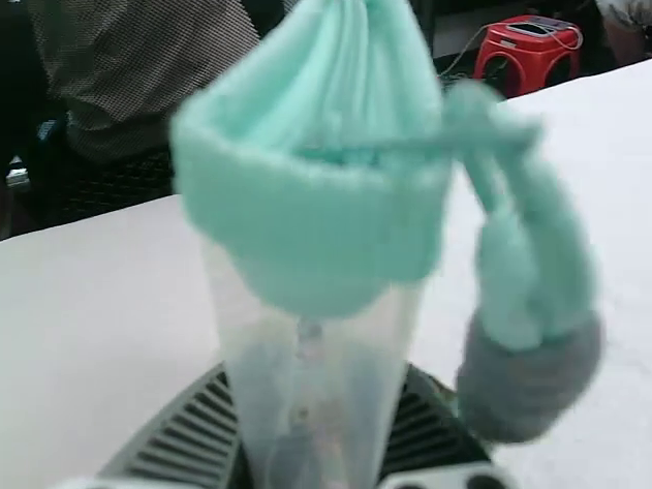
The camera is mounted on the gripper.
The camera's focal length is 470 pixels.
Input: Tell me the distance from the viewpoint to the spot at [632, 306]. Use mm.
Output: approximately 292 mm
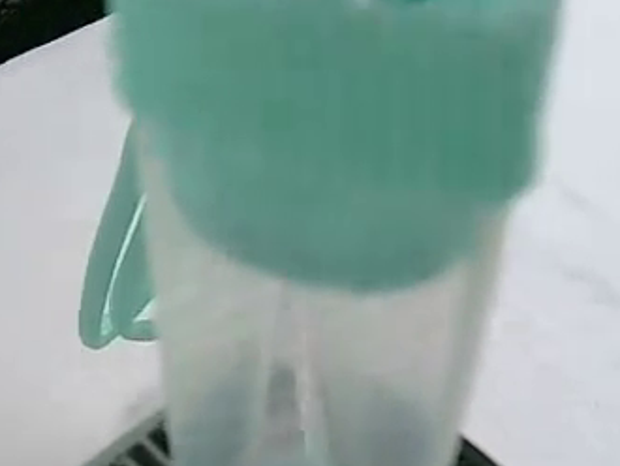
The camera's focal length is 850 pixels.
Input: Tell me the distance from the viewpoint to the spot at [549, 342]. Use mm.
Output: approximately 267 mm
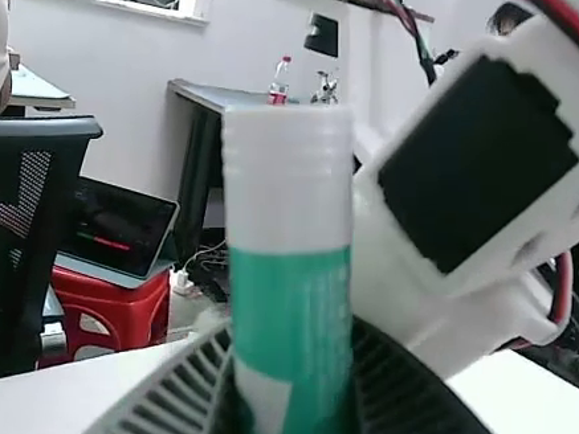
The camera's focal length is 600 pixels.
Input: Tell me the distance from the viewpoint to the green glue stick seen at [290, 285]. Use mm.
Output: approximately 100 mm
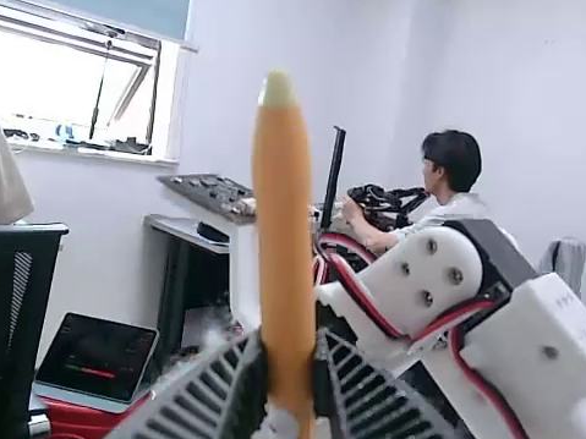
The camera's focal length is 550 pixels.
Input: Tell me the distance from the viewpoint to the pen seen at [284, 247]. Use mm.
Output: approximately 112 mm
